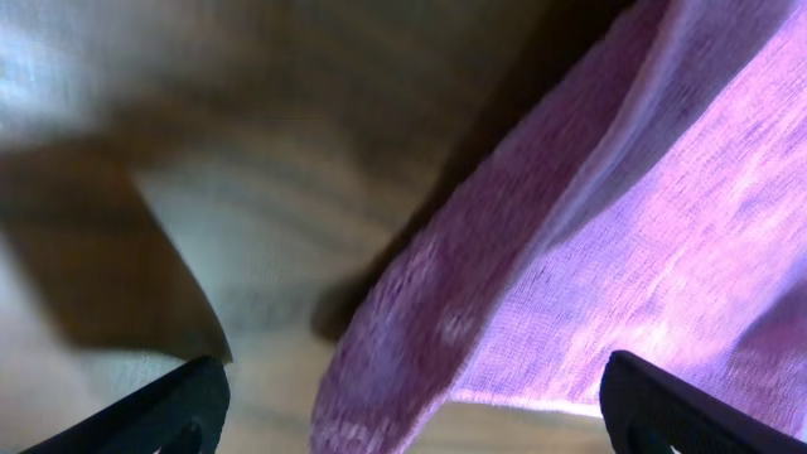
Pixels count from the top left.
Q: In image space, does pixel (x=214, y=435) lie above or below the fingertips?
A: below
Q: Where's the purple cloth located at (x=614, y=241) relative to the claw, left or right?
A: right
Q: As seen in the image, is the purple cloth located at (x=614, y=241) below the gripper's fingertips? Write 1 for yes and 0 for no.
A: 0
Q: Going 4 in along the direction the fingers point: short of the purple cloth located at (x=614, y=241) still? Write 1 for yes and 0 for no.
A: 0
